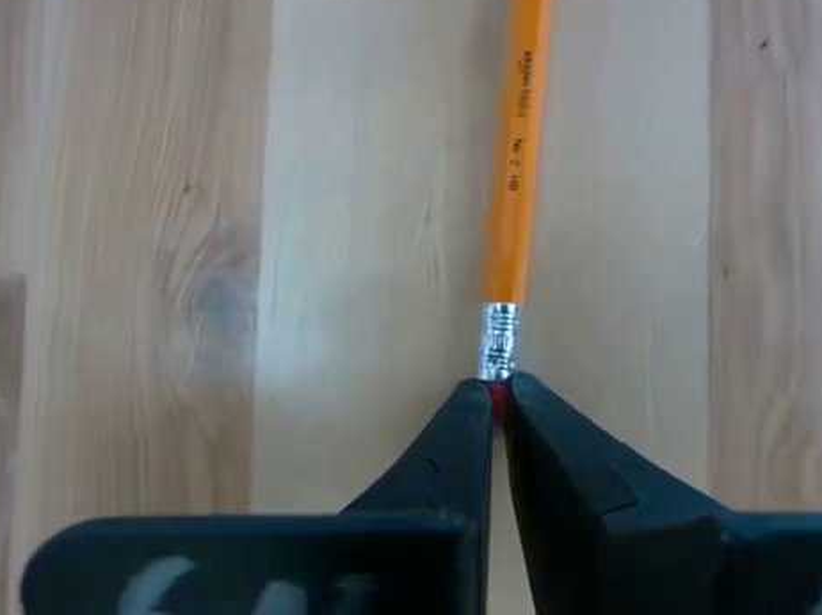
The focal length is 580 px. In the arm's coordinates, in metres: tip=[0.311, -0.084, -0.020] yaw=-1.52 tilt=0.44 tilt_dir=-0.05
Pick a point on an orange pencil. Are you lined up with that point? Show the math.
Orange pencil: at (520, 160)
Spot straight below the gripper: (494, 401)
Gap right in the picture ~ 0.004 m
Gap up in the picture ~ 0.044 m
Picture right, in the arm's axes = (cos(yaw), sin(yaw)) = (cos(-1.52), sin(-1.52)) = (0.051, -0.999)
Picture up, in the arm's axes = (-sin(yaw), cos(yaw)) = (0.999, 0.051)
Move = gap right * picture right + gap up * picture up = 0.004 * (0.051, -0.999) + 0.044 * (0.999, 0.051) = (0.044, -0.002) m
Target = tip + move = (0.311, -0.084) + (0.044, -0.002) = (0.355, -0.086) m
Distance to move = sqrt(0.044**2 + (-0.002)**2) = 0.044 m
Lined up (within 0.02 m)? 0.044 >= 0.02, so no
